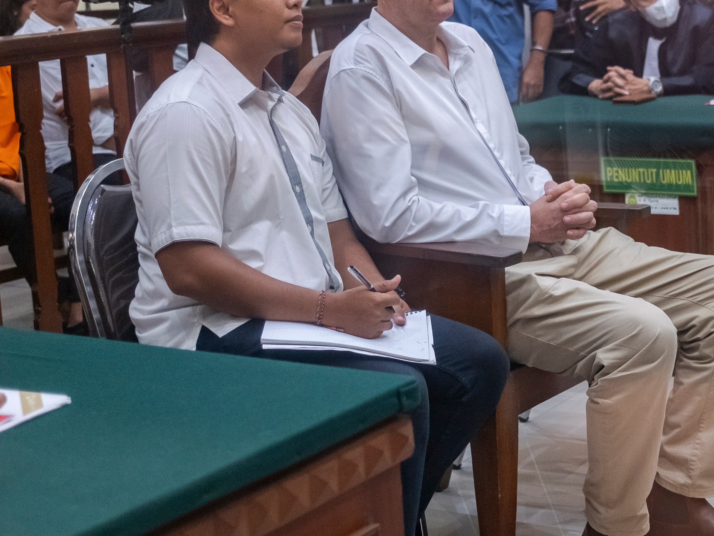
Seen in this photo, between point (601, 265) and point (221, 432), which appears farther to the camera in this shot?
point (601, 265)

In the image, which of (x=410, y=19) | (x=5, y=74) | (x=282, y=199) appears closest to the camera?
(x=282, y=199)

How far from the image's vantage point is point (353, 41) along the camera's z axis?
7.31ft

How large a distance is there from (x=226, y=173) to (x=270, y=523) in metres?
0.79

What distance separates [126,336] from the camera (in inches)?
77.1

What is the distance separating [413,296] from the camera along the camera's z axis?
7.16ft

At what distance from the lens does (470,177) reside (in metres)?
2.27

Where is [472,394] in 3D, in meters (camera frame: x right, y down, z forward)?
(0.18, 0.20, 1.93)

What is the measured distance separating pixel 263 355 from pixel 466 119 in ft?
2.38

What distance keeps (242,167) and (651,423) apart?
81 centimetres

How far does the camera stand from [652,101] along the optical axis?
3.53 metres

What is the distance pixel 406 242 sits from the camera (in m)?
2.15

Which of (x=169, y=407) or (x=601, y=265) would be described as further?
(x=601, y=265)

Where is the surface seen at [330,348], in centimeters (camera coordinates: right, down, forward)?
(-4, 11, 175)

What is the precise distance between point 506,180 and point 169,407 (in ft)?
3.93

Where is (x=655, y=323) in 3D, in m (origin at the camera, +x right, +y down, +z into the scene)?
(0.50, 0.09, 2.06)

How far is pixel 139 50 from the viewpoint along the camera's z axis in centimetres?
257

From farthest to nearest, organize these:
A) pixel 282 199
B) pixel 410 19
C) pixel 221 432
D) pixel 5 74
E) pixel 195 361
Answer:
pixel 5 74 > pixel 410 19 > pixel 282 199 > pixel 195 361 > pixel 221 432

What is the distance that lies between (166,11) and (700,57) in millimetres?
1643

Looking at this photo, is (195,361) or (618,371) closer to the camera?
(195,361)

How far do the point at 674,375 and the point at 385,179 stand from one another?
0.64 metres

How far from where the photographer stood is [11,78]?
2.54 metres

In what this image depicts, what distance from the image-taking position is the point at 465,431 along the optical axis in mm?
1956
